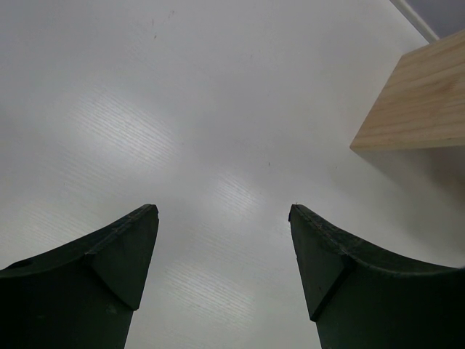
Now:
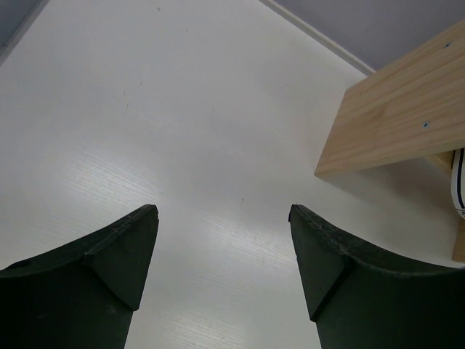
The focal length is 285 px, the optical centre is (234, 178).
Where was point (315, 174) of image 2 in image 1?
[351, 147]
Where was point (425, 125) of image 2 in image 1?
out of view
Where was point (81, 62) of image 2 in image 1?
out of view
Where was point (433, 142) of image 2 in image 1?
out of view
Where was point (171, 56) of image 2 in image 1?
out of view
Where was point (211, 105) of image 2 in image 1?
[250, 51]
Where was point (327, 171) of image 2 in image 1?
[366, 145]
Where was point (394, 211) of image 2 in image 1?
[426, 199]
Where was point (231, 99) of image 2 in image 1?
[272, 48]
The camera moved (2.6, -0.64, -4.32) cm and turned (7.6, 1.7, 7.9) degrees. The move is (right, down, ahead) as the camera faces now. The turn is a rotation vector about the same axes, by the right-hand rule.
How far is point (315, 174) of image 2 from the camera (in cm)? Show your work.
In image 1: (351, 147)
Lens distortion: small
Without the rotation = (351, 147) rotated by (-7.6, -1.7, -7.9) degrees = (338, 170)
Shift in x = 338 - 315 = 23 px
Pixels from centre = 338 - 234 = 104 px
Depth = (focal length × move right - pixels from centre × move ahead) / shift = (285 × 2.6 - 104 × (-4.32)) / 23 = (741 - (-449.28)) / 23 = 1190.28 / 23 = 51.8 cm
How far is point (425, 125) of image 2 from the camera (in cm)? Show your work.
In image 1: out of view, so can't triangulate
Depth by eye ≈ 33.7 cm
